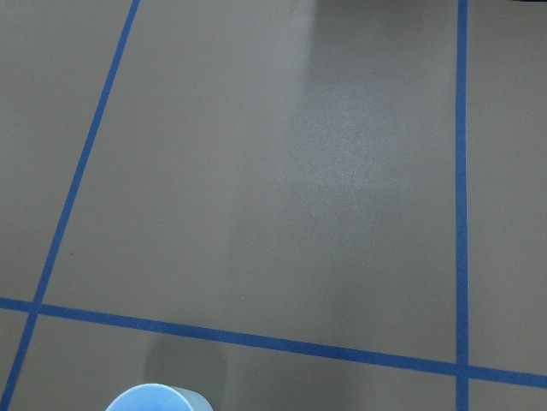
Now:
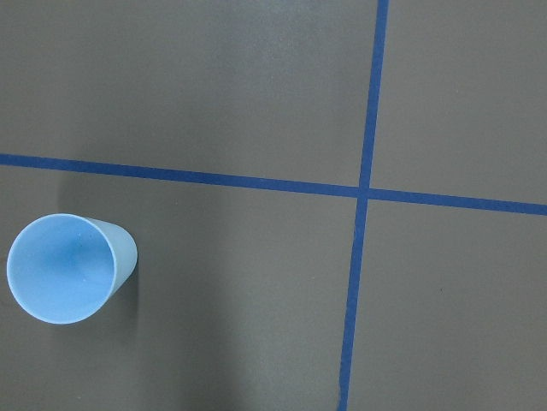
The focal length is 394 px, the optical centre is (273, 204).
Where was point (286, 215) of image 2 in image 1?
[377, 392]
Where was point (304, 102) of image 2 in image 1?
[391, 270]
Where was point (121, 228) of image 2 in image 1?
[203, 397]
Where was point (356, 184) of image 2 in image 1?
[454, 360]
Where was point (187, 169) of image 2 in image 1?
[273, 335]
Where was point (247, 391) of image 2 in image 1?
out of view
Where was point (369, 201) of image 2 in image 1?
[470, 381]
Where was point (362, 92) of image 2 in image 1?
[450, 261]
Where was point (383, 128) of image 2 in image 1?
[476, 298]
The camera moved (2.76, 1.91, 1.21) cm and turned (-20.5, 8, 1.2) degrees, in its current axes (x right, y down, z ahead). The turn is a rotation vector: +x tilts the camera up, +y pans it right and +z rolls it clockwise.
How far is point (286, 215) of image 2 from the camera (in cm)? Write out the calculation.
Same point in image 1: (377, 392)
Lens distortion: small
Corrected for the turn = (377, 392) rotated by (20.5, -8, -1.2) degrees = (315, 234)
Parallax in x = 315 - 286 = 29 px
Pixels from centre = 315 - 273 = 42 px
Depth = (focal length * move right - pixels from centre * move ahead) / parallax = (394 * 2.76 - 42 * 1.21) / 29 = (1087.44 - 50.82) / 29 = 1036.62 / 29 = 35.7 cm
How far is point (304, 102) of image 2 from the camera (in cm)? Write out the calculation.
Same point in image 1: (391, 270)
Lens distortion: small
Corrected for the turn = (391, 270) rotated by (20.5, -8, -1.2) degrees = (333, 126)
Parallax in x = 333 - 304 = 29 px
Pixels from centre = 333 - 273 = 60 px
Depth = (focal length * move right - pixels from centre * move ahead) / parallax = (394 * 2.76 - 60 * 1.21) / 29 = (1087.44 - 72.6) / 29 = 1014.84 / 29 = 35.0 cm
